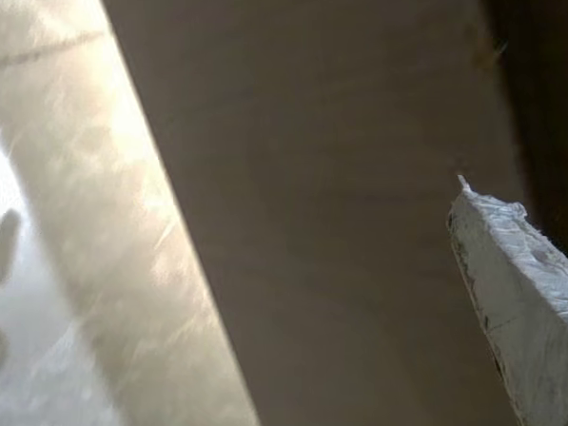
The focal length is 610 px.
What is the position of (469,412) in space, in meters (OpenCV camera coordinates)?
(0.071, 0.078, 0.249)

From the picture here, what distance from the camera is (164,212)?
629 mm

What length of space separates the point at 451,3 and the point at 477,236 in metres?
0.091

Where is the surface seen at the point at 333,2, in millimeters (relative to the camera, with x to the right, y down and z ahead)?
(15, -72, 217)

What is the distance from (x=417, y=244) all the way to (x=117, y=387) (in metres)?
0.459

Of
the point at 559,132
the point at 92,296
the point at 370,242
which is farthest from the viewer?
the point at 92,296

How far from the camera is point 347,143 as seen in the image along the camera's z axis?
0.242m

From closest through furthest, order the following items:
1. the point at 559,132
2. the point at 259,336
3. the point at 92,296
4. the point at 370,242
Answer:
1. the point at 559,132
2. the point at 370,242
3. the point at 259,336
4. the point at 92,296

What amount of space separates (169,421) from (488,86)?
21.64 inches

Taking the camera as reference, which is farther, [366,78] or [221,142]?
[221,142]

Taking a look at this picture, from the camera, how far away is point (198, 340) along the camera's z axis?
2.134ft

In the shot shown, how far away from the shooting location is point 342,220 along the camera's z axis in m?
0.265

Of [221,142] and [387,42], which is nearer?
[387,42]

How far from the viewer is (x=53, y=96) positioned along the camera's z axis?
564 millimetres

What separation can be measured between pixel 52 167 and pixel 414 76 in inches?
17.58

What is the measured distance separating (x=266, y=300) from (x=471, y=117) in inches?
7.66

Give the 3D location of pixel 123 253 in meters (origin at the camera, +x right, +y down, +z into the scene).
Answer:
(-0.166, 0.041, 0.603)

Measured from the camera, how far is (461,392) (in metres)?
0.248

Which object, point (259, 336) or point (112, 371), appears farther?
point (112, 371)

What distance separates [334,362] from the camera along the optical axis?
32.2 cm

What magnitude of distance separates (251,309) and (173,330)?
0.915 ft

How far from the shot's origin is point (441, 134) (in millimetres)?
204

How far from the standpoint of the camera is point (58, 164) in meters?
0.566
